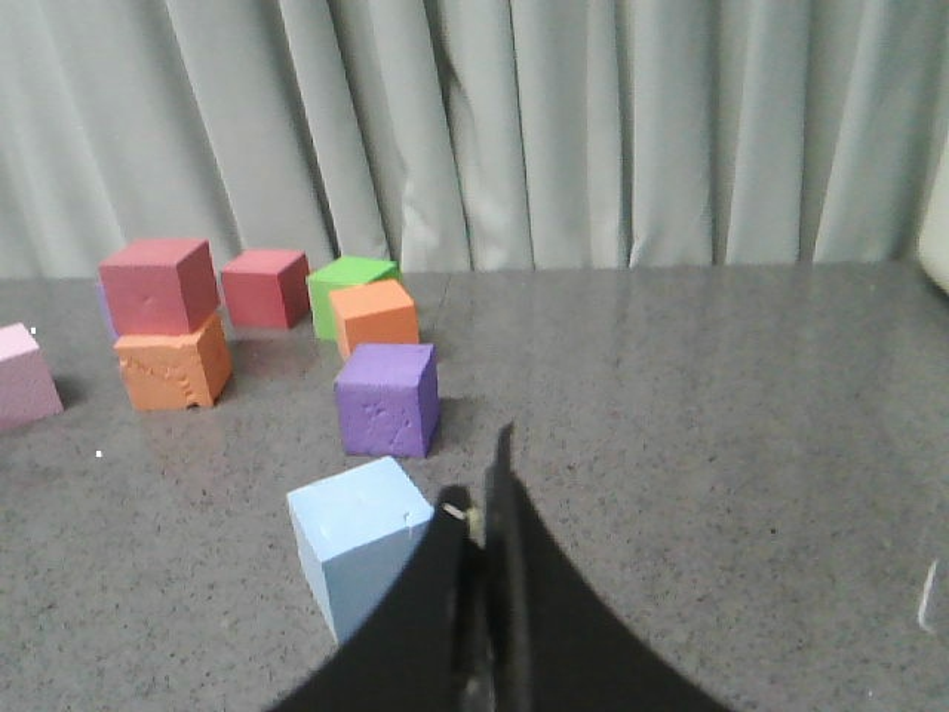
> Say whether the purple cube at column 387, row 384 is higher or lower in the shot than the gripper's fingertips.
Higher.
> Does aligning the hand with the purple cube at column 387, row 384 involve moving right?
No.
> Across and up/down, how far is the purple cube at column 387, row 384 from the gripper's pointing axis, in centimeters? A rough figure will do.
left: 6, down: 13
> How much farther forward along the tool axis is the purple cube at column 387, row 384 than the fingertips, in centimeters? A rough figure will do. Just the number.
35
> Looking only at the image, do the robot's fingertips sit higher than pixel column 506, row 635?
Yes.
